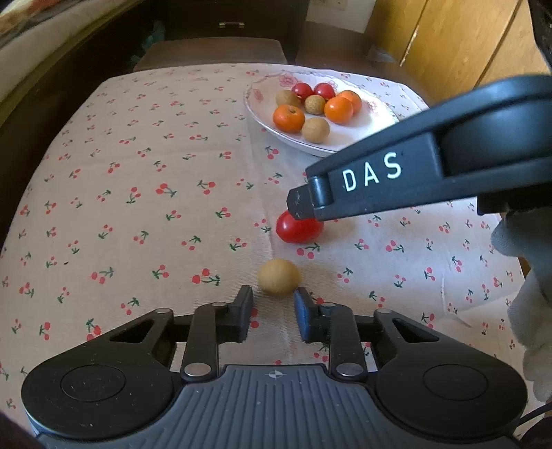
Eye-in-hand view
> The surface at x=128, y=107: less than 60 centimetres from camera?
yes
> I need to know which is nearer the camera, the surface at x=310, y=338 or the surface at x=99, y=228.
the surface at x=310, y=338
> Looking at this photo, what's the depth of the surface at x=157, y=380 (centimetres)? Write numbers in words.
five centimetres
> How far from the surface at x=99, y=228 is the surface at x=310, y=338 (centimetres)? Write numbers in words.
eighteen centimetres
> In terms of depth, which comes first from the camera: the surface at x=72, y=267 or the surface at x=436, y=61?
the surface at x=72, y=267
